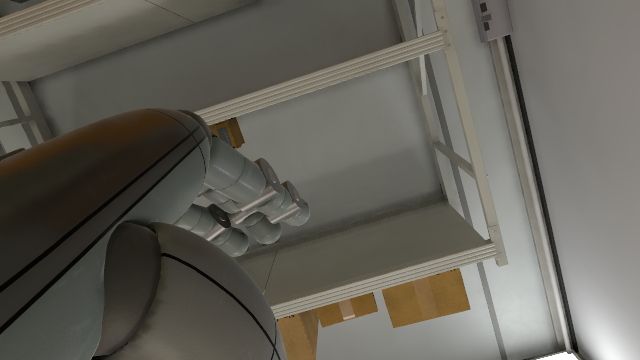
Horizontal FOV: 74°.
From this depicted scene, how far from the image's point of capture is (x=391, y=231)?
5.392ft

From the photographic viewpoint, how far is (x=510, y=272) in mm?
1895

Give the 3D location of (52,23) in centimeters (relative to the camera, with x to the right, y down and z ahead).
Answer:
(-72.8, -42.6, 116.8)

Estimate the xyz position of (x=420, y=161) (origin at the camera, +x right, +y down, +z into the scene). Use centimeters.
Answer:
(42.1, -7.7, 179.5)

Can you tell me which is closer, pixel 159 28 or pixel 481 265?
pixel 159 28

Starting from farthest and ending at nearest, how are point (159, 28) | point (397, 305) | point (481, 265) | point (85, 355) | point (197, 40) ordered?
point (481, 265) → point (197, 40) → point (159, 28) → point (397, 305) → point (85, 355)

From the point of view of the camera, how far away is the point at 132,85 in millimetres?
1752

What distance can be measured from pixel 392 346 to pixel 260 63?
54.78 inches

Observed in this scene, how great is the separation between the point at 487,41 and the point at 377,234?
87.2cm

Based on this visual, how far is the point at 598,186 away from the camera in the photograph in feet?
4.433

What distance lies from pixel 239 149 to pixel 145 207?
1.738 m

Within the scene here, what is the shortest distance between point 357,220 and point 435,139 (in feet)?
1.520

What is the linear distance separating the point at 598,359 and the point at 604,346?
13.1 cm

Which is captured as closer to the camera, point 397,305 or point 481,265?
point 397,305

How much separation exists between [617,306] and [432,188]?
756 mm

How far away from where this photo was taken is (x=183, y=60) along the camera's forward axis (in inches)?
67.94

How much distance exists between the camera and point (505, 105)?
5.629ft

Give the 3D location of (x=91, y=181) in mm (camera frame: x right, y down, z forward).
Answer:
(-45, 0, 84)

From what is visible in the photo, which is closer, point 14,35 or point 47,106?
point 14,35

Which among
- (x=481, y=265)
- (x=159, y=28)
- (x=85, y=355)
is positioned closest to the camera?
(x=85, y=355)

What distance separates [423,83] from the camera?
63.34 inches

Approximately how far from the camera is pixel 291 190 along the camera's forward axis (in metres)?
0.219

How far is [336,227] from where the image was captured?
5.989 ft
